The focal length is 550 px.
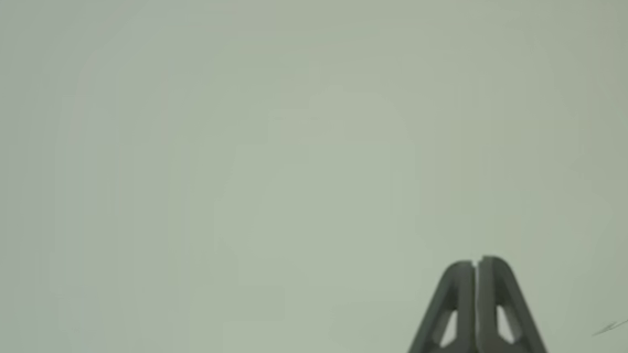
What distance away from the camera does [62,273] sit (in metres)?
0.631

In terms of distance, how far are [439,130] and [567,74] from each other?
5.51 inches

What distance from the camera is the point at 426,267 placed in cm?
63.3

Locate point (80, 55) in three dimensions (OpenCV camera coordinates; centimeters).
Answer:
(-19.0, -9.9, 53.4)

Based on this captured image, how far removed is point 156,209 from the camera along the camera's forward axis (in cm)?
59.4

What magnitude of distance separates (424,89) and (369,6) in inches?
3.60

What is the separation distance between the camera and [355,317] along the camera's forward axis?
0.679m

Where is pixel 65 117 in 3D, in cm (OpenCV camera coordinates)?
(-21.3, -4.9, 55.9)

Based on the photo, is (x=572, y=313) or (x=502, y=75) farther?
(x=572, y=313)

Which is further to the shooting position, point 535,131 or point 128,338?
point 128,338

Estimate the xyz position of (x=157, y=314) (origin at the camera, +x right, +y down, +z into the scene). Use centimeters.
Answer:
(-17.1, 15.6, 65.4)

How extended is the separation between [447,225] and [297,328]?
229 millimetres

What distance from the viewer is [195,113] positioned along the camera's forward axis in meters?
0.555

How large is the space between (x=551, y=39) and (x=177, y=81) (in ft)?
1.139

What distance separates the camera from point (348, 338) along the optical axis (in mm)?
694

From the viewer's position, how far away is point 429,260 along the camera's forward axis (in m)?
0.628

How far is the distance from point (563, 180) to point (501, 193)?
7.1 centimetres

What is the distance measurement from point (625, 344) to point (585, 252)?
19.1cm

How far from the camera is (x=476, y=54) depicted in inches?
20.51

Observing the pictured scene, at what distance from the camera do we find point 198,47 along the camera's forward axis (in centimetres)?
53.3
